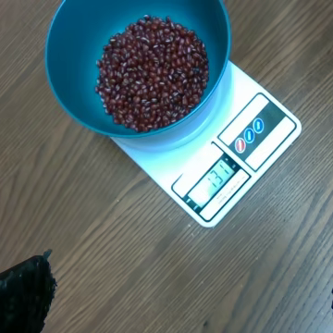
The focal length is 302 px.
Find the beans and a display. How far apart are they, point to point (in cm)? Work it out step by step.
Beans: pixel (152, 68), depth ≈ 30.6 cm
Display: pixel (212, 176), depth ≈ 32.1 cm
Difference in the image plane ≈ 12.6 cm
Depth difference = 32.1 - 30.6 = 1.5 cm
Total distance = √(difference in the image plane² + depth difference²) = √(12.6² + 1.5²) = 12.7 cm
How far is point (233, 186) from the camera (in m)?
0.318
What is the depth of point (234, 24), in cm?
36.1
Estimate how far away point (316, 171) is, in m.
0.324
